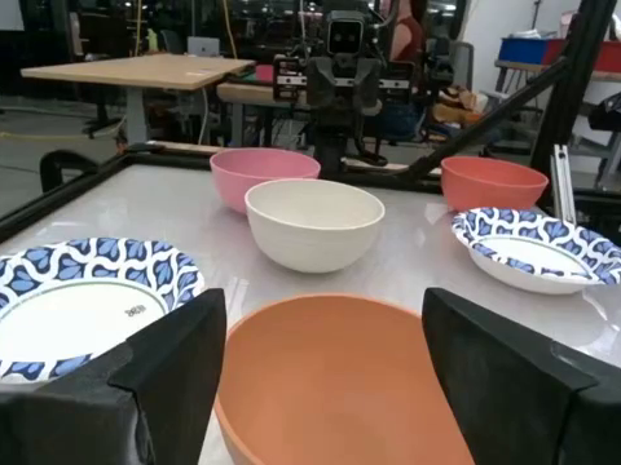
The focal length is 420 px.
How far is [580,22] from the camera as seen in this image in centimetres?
65.7

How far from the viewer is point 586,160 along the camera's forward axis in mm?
4328

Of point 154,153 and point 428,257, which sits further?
point 154,153

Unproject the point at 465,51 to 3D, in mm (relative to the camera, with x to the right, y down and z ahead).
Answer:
(1082, -1278, 3015)

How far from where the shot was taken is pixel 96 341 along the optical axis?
0.329 meters

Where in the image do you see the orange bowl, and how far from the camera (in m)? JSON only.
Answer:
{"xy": [347, 376], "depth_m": 0.289}

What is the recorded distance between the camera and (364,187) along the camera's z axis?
0.761 metres

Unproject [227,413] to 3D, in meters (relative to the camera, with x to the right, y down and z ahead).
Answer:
(-0.043, 0.093, 0.211)

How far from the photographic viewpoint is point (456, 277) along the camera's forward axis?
19.45 inches

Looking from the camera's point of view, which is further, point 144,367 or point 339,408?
point 339,408

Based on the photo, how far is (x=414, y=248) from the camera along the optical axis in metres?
0.553

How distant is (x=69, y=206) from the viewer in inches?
22.64

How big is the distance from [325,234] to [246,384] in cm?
19.1

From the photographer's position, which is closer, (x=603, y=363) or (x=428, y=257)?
(x=603, y=363)

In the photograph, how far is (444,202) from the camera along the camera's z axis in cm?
73.3

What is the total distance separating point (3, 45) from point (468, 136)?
4.643 metres

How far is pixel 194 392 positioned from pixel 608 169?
191.08 inches

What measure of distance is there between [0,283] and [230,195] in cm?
28.0
